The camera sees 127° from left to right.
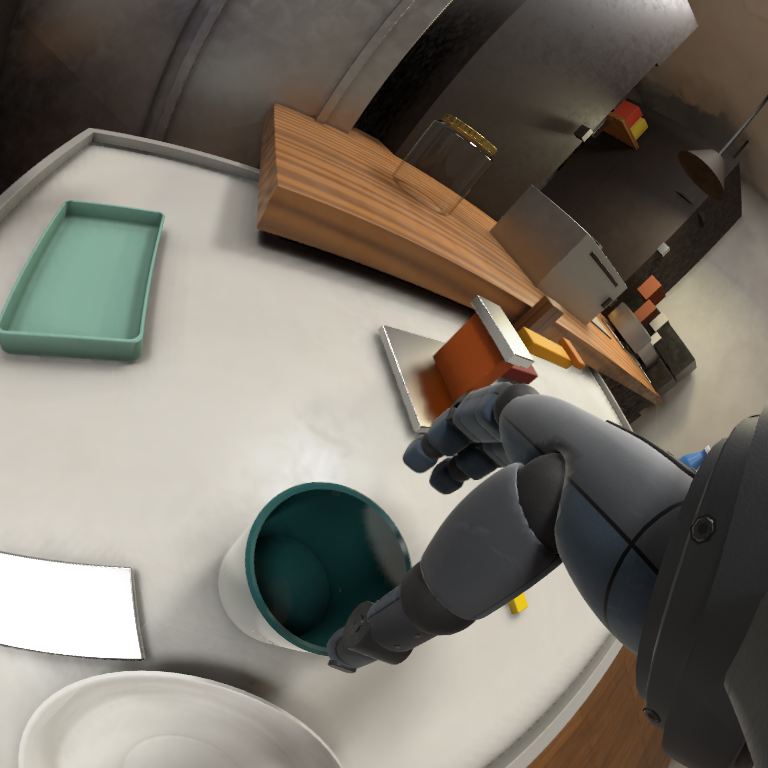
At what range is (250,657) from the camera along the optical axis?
0.545 ft

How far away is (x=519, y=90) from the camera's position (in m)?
0.939

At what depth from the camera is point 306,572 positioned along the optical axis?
0.224m

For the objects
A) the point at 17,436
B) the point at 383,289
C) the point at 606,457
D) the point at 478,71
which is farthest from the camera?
the point at 478,71

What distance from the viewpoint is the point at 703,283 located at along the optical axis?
1.915 meters

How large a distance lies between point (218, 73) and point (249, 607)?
46.90 inches

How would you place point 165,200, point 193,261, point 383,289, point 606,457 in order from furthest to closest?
point 383,289 → point 165,200 → point 193,261 → point 606,457

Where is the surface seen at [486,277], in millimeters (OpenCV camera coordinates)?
(197, -205, 626)

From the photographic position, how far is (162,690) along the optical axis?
108 mm

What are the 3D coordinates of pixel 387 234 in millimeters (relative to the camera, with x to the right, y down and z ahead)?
(5, -221, 480)

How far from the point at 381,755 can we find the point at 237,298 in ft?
1.505

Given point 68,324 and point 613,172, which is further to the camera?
point 613,172

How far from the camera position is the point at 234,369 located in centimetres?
30.4

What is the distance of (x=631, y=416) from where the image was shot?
2.061 meters

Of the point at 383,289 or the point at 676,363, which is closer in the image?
the point at 383,289

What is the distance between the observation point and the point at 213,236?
1.314 ft

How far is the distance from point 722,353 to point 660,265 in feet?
2.917

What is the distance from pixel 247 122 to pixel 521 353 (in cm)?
104.9

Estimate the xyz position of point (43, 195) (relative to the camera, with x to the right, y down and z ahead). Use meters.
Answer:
(-0.454, -0.251, 0.249)

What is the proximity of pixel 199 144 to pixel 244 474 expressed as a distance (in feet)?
3.586

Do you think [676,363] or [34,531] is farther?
[676,363]

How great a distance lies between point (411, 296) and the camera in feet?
2.015

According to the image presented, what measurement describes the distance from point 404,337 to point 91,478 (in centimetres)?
40.1
